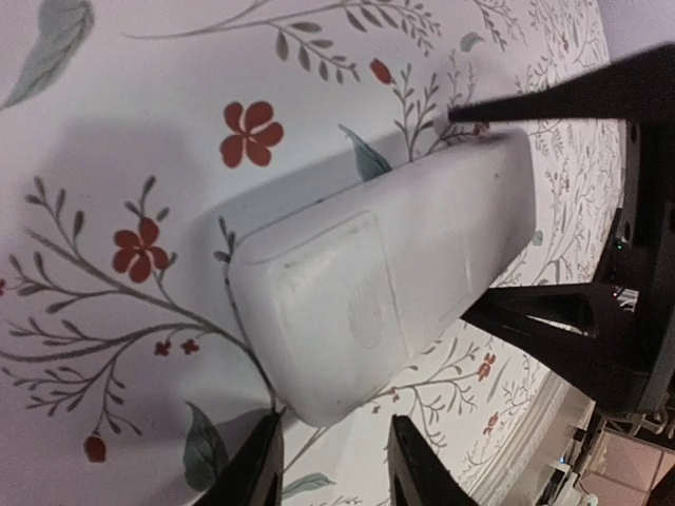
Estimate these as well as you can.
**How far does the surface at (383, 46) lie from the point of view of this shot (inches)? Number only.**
3.9

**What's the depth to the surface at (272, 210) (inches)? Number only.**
3.4

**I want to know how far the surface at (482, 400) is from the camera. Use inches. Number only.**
7.3

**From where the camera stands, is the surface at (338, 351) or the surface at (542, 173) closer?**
surface at (338, 351)

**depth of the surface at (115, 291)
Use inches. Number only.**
2.5

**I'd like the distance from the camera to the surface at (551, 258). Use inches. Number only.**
8.7

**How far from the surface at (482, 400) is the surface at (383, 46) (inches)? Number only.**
7.4

